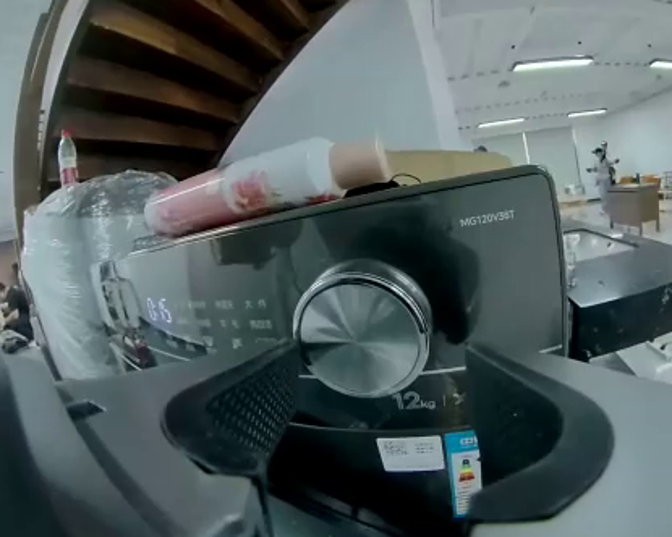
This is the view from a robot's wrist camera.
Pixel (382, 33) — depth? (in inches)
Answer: around 43.6 in
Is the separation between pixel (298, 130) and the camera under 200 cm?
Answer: yes
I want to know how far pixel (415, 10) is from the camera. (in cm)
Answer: around 102.4 cm
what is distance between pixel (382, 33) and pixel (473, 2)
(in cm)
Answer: around 117.3 cm
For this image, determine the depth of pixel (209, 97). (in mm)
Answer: around 1293 mm
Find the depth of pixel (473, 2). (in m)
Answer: around 1.120 m
